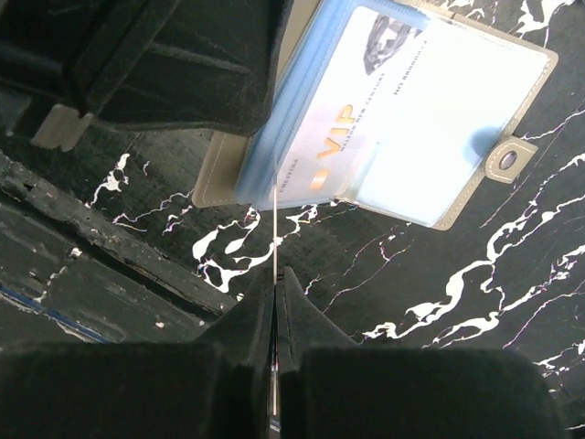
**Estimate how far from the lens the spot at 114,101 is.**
3.6 in, roughly.

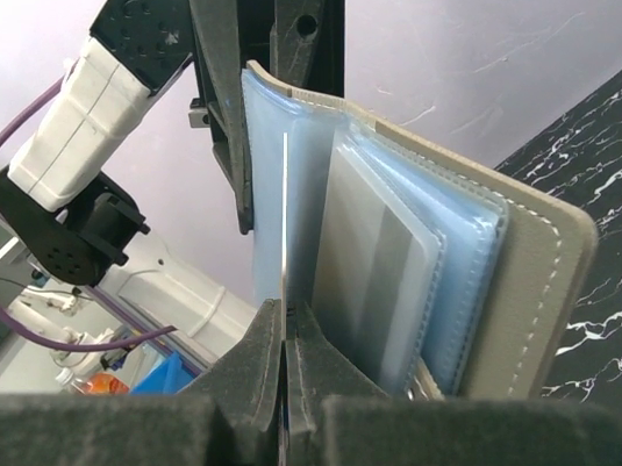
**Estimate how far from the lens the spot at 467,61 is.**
29.3 in, roughly.

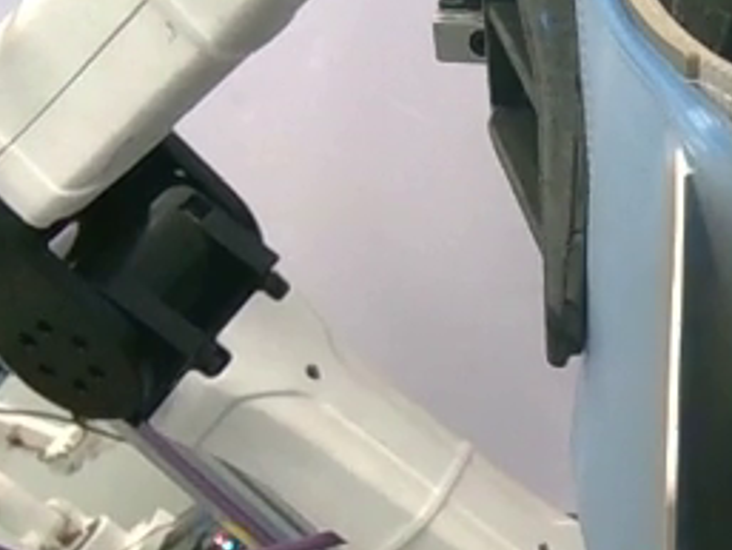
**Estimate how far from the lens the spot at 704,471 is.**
5.2 in, roughly.

